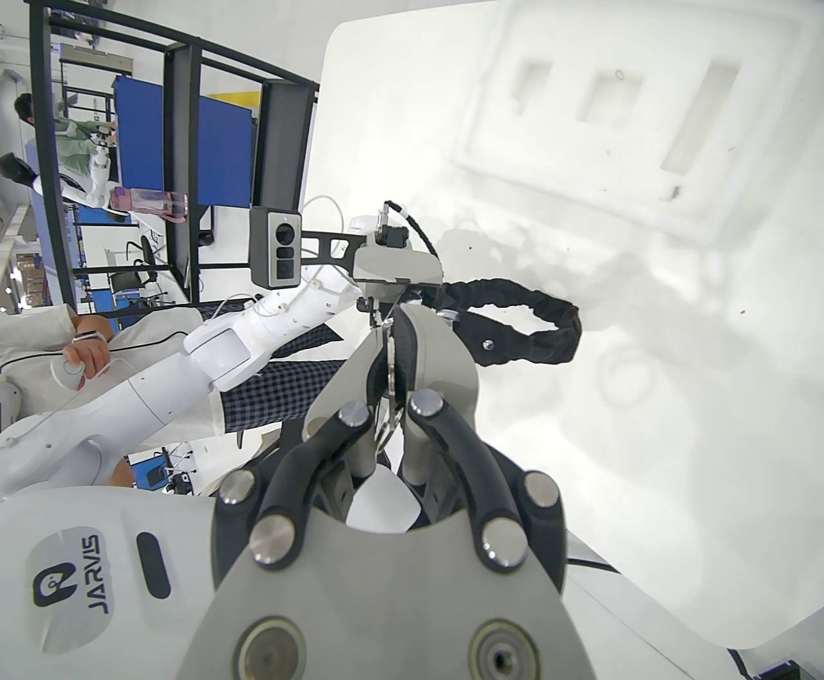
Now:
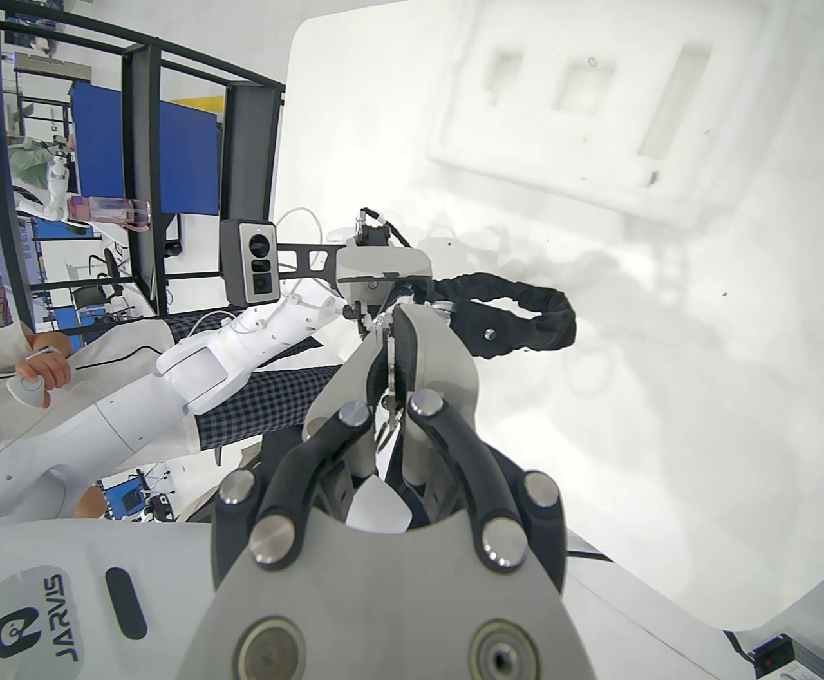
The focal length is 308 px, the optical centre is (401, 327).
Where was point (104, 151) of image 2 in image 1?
[145, 143]
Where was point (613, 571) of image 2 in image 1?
[619, 583]
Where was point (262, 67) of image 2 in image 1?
[297, 67]
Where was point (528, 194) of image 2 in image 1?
[550, 202]
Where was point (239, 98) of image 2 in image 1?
[274, 95]
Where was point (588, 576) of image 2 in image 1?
[594, 586]
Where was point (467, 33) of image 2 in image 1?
[497, 42]
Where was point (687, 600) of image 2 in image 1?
[686, 614]
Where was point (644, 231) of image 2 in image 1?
[664, 244]
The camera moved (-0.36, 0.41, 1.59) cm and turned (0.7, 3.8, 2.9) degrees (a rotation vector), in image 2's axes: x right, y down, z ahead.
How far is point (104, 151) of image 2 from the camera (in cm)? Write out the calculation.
Same point in image 1: (145, 143)
Lens distortion: too large to triangulate
Depth by eye: about 134.7 cm
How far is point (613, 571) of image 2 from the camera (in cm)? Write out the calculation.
Same point in image 1: (619, 583)
Lens distortion: too large to triangulate
Depth by eye: about 95.1 cm
